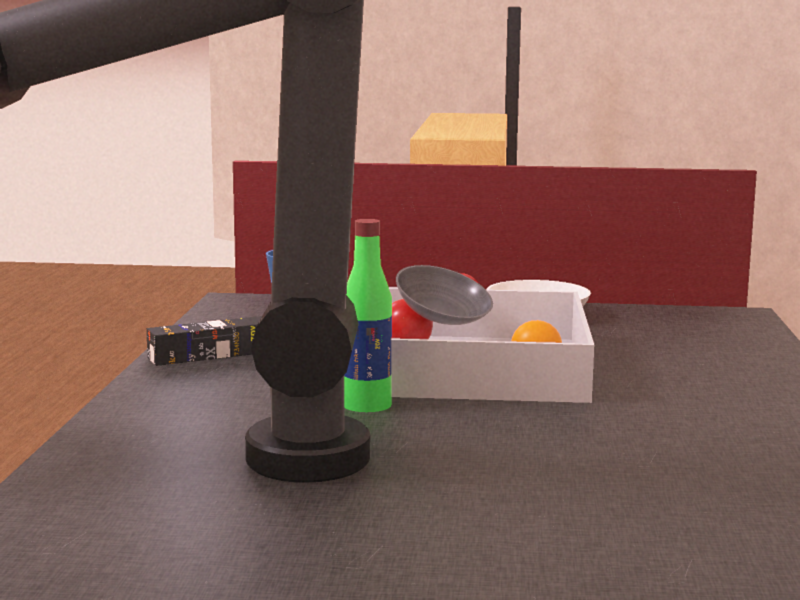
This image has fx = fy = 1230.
lens-to-box at (201,340) distance = 1.71 m
deeper object, the bottle at (372,327) vs the point at (220,337) = the point at (220,337)
Euclidean distance the box at (201,340) to the bowl at (443,295) = 0.35 m
distance between the bottle at (372,327) and the point at (198,408) = 0.24 m
the point at (355,106)-the bowl at (443,295) closer to camera = the point at (355,106)
range to the point at (326,546) = 1.12 m
the point at (630,427) or the point at (466,571) farther away = the point at (630,427)
which farther the point at (198,408) or the point at (290,393) = the point at (198,408)
